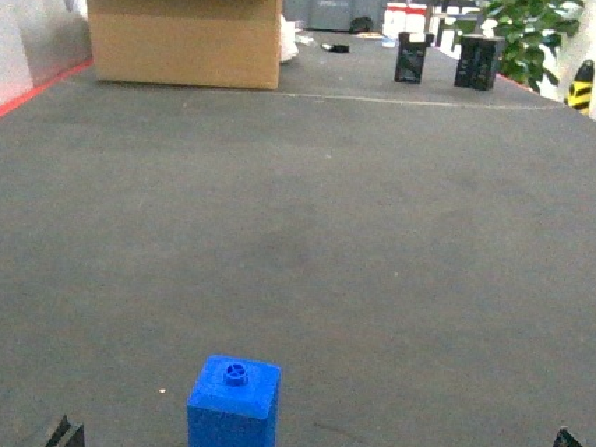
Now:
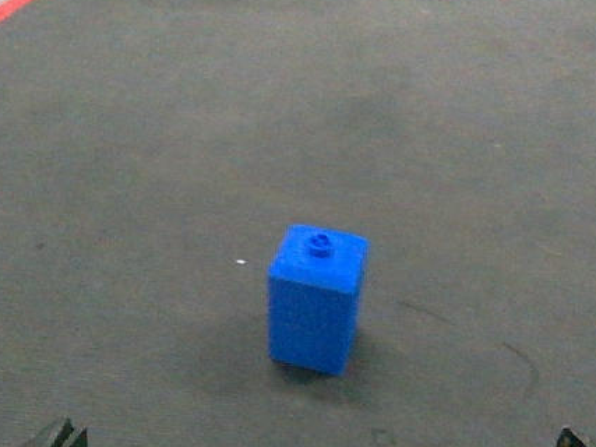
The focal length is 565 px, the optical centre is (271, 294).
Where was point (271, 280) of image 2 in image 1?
[190, 409]
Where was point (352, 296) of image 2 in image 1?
[267, 422]
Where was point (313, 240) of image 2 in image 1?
[229, 370]
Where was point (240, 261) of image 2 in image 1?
[161, 391]
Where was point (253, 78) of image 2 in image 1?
[174, 215]
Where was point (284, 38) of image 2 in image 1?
[202, 178]
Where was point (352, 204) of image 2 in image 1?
[268, 331]
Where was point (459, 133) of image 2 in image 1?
[362, 263]
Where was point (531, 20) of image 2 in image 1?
[418, 165]
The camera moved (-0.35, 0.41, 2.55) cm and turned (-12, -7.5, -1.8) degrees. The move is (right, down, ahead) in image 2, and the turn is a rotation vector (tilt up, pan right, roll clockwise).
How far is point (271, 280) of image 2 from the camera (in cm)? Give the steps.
Match in image 1: (190, 409)
Lens distortion: small
Without the rotation = (190, 409) rotated by (12, 7.5, 1.8) degrees = (264, 287)
Disparity in x = 264 - 271 = -7 px, too small to triangulate
Depth ≈ 28.8 cm
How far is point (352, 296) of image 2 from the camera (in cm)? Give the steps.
Match in image 1: (267, 422)
Lens distortion: small
Without the rotation = (267, 422) rotated by (12, 7.5, 1.8) degrees = (339, 303)
Disparity in x = 339 - 352 = -13 px
Pixels from centre = 339 - 271 = 68 px
Depth = (focal length × move right - pixels from centre × move ahead) / disparity = (565 × (-0.35) - 68 × 2.55) / (-13) = (-197.75 - 173.4) / (-13) = -371.15 / (-13) = 28.5 cm
